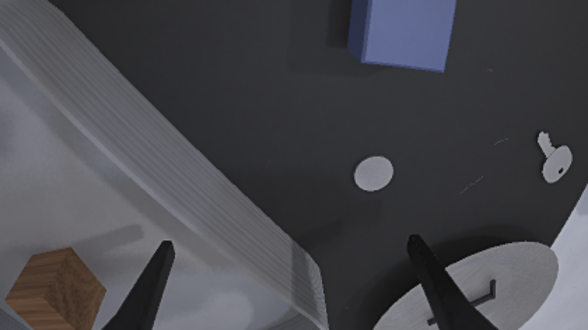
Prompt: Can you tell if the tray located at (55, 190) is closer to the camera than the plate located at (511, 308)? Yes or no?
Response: yes

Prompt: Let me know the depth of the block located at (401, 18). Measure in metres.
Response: 0.10 m

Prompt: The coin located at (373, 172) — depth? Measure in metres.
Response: 0.15 m

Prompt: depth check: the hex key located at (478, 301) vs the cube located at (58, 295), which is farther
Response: the hex key

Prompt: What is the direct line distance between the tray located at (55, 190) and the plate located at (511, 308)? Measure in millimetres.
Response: 317 mm

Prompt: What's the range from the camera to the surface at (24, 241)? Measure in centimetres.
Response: 17 cm

